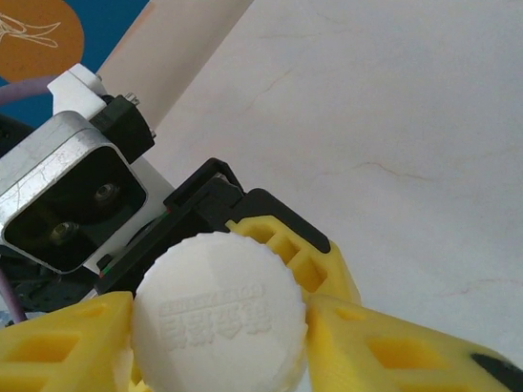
Question: Estimate depth: the white cap. Tell me briefly.
Answer: Maybe 8.7 centimetres.

